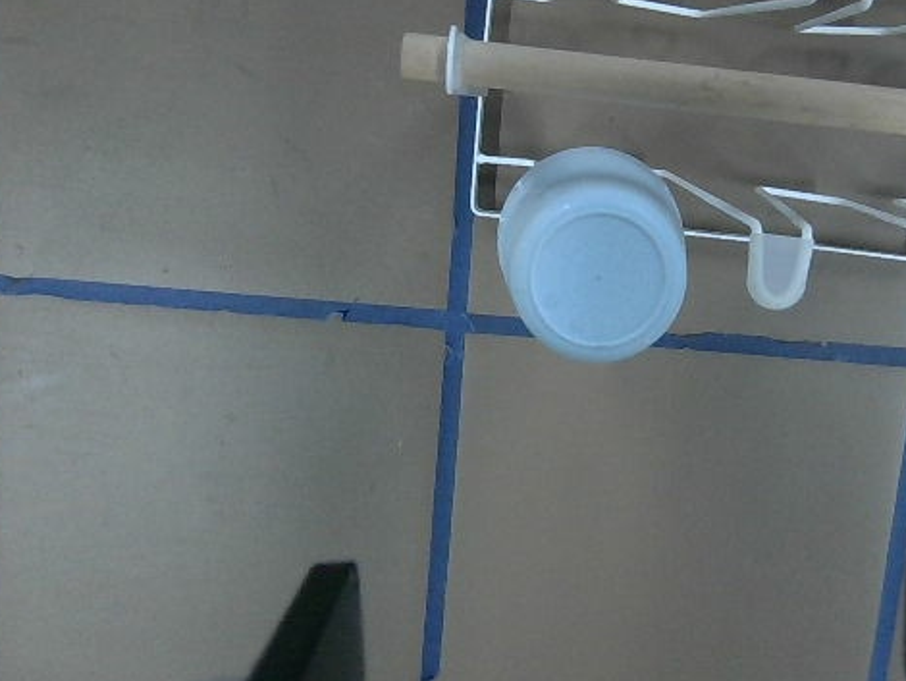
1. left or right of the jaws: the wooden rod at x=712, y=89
Right
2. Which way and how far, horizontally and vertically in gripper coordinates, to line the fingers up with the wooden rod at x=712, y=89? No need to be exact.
Right 3 centimeters, up 9 centimeters
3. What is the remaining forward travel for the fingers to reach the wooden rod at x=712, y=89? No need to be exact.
11 centimeters
